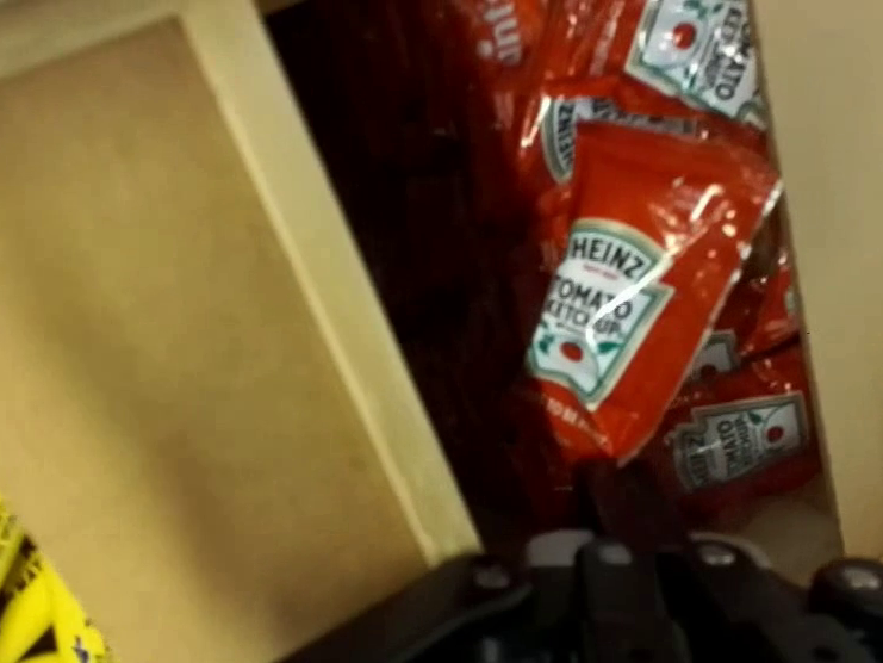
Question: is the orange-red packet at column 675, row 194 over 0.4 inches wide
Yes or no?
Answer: yes

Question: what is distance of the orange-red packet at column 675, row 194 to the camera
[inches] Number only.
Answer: 5.4

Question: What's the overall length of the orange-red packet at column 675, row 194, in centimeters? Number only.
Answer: 5.4

